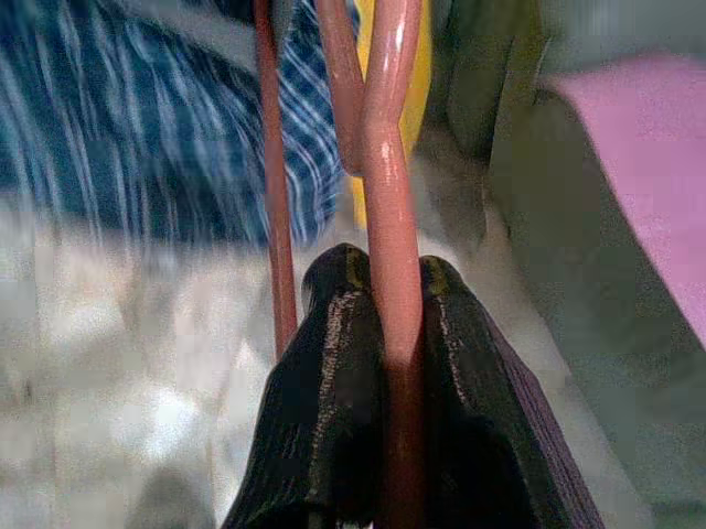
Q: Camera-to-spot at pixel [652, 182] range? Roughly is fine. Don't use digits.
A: Fifty-one centimetres
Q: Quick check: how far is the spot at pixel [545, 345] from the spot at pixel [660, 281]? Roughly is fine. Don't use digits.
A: Forty centimetres
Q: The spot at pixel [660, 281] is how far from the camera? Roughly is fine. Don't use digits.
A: Forty-seven centimetres
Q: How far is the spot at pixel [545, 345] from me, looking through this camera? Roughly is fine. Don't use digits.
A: Eighty-five centimetres
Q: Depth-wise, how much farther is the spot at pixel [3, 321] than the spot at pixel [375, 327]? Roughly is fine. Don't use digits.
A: Eighty-seven centimetres
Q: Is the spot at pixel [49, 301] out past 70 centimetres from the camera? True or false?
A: True
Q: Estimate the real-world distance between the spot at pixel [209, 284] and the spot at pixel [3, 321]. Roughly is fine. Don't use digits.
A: Forty-four centimetres
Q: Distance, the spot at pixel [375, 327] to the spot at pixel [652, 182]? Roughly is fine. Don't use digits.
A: Fifty-seven centimetres
